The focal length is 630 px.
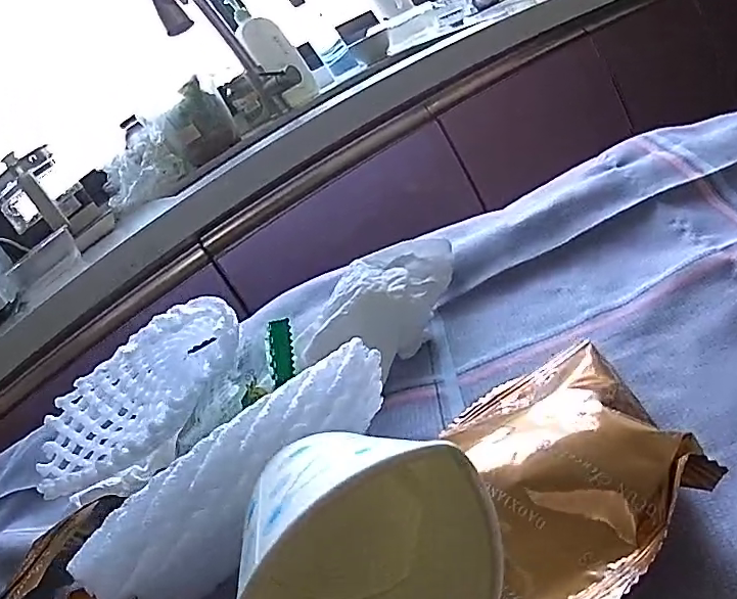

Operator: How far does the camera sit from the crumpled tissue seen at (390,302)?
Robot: 0.291 metres
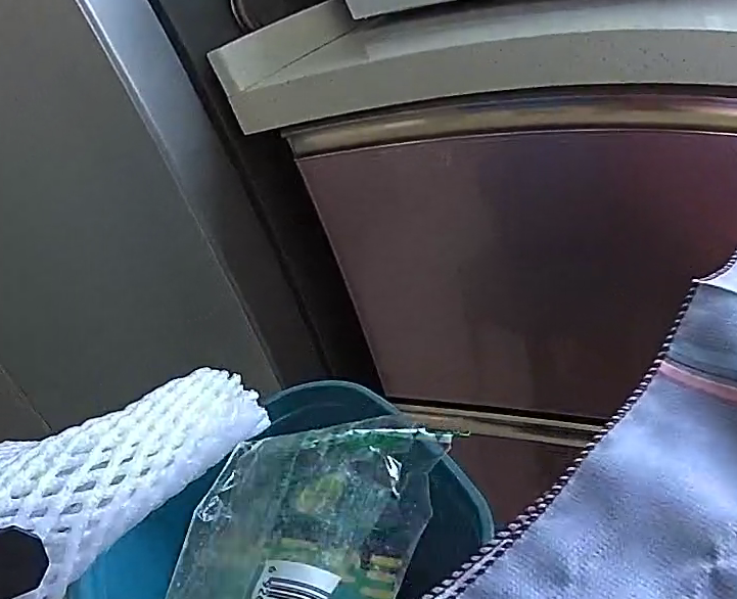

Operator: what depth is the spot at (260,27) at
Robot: 0.611 metres
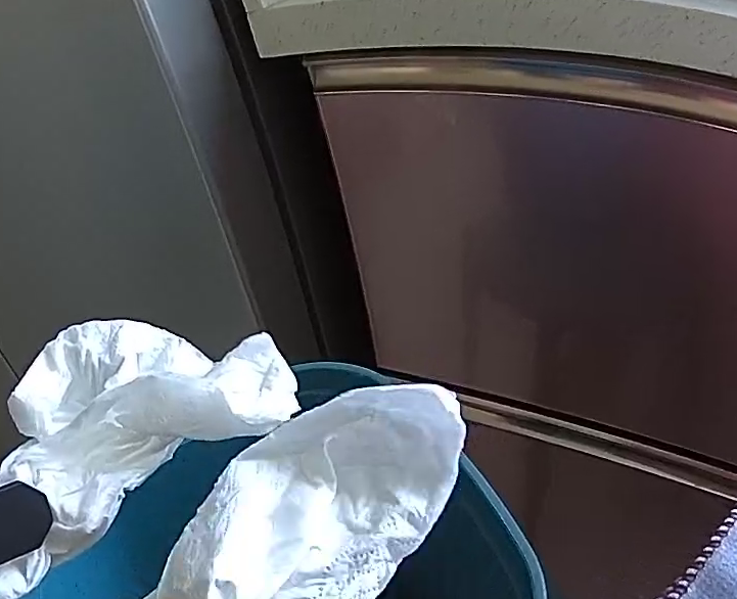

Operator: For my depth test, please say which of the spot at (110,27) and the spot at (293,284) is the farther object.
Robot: the spot at (293,284)
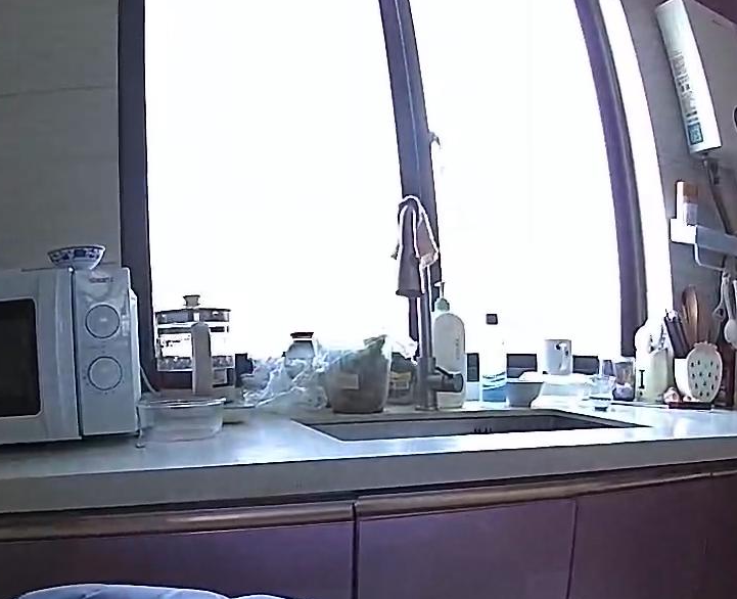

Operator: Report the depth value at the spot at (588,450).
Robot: 0.850 metres
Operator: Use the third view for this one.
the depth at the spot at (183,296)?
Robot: 0.556 metres
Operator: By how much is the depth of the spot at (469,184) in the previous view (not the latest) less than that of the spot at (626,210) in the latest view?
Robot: 1.368 metres
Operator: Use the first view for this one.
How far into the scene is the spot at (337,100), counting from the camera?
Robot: 0.755 metres
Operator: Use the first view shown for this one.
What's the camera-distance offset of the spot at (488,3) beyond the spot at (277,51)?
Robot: 0.245 metres
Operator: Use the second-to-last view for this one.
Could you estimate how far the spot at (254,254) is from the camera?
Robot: 0.519 metres
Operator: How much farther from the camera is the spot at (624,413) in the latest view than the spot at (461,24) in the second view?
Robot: 0.821 metres
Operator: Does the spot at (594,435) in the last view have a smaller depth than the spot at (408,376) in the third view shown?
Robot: no
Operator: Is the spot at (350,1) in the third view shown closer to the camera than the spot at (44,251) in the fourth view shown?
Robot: yes
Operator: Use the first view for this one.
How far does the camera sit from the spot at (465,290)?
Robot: 0.320 metres
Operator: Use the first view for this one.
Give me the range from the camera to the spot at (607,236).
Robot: 0.299 metres
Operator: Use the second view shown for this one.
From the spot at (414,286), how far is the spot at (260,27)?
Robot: 0.309 metres
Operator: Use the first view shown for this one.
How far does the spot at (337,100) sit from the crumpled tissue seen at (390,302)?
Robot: 0.528 metres
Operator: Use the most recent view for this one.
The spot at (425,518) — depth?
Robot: 0.747 metres
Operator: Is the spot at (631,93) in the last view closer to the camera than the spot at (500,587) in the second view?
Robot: no
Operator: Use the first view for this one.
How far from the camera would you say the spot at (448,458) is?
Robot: 0.124 metres
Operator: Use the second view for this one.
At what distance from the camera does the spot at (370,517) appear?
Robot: 0.119 metres
